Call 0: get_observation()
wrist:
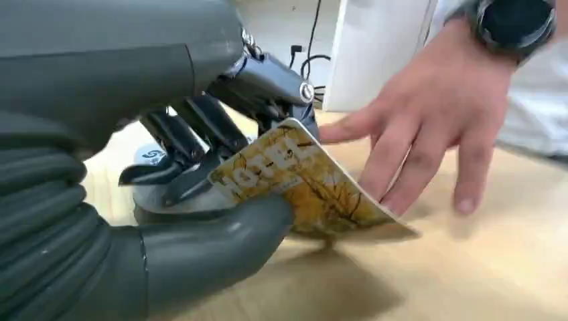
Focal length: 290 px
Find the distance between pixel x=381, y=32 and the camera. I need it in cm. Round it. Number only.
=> 46
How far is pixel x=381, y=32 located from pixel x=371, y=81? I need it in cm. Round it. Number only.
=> 8
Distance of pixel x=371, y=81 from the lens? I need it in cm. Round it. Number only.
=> 50
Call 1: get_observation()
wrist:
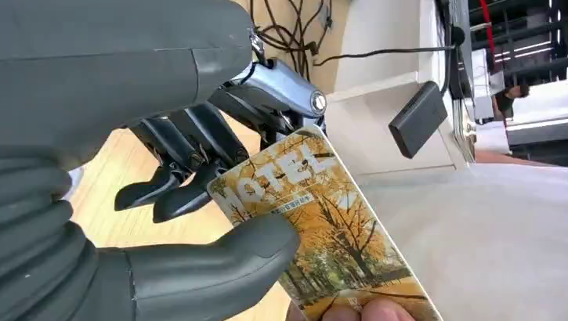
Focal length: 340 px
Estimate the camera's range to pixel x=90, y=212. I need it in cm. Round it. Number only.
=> 32
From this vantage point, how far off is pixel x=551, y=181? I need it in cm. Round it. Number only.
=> 47
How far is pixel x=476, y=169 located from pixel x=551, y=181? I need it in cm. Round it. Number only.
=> 10
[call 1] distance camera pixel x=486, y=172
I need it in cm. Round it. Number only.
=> 52
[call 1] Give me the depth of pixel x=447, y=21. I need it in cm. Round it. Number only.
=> 44
